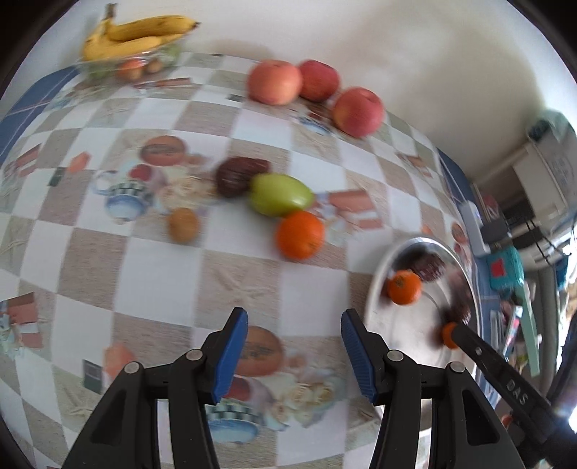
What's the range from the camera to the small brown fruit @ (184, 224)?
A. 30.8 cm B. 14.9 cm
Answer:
B.
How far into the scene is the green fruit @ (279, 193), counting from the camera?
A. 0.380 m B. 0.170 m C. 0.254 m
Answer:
B.
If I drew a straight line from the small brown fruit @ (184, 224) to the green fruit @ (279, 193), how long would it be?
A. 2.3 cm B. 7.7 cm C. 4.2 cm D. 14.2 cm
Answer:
B.
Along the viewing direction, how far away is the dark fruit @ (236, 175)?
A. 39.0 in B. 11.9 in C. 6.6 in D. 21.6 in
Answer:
C.
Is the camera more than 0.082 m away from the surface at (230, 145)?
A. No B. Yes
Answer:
B.
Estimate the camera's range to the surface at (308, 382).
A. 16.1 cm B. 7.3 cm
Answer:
A.
